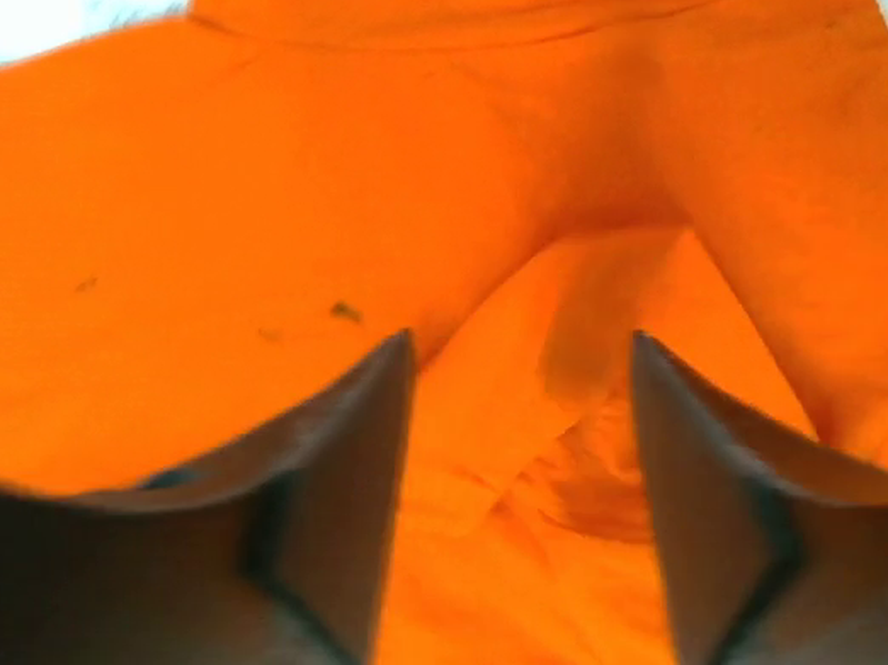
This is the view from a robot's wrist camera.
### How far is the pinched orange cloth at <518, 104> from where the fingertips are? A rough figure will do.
10 cm

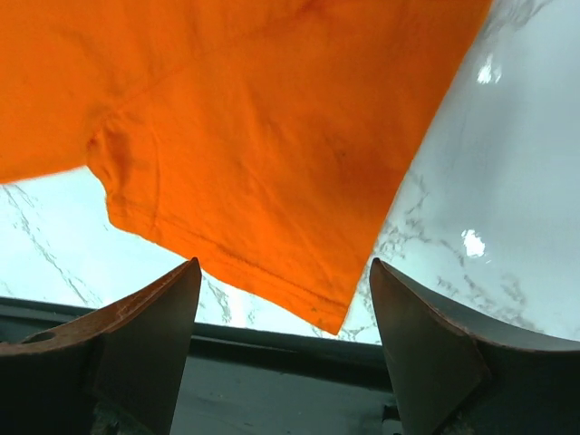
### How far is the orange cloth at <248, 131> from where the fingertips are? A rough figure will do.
7 cm

